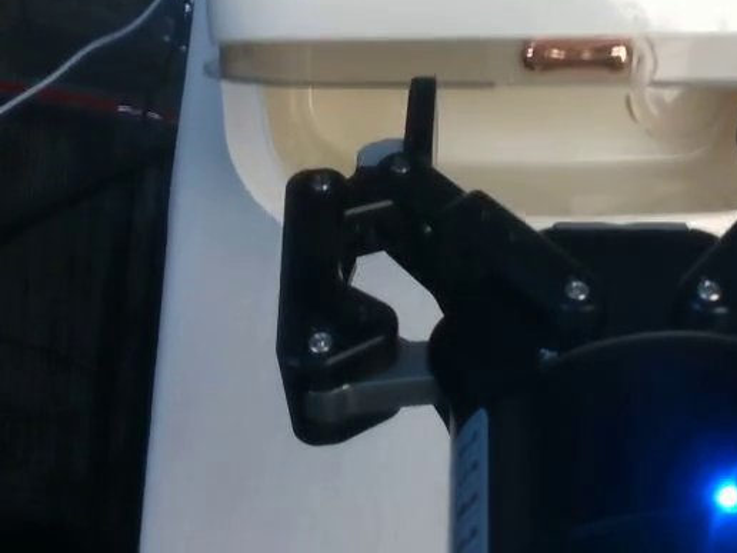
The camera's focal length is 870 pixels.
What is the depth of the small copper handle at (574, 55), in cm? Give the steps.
Physical size ≈ 4.4 cm
Edge pixels: (520, 55), (632, 55)
Size in pixels = 632 - 520 = 112 px
Depth = focal length * physical size / size in pixels = 870 * 4.4 / 112 = 34.2 cm
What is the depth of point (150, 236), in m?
1.405
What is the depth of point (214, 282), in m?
0.650
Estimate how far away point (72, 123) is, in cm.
140.2
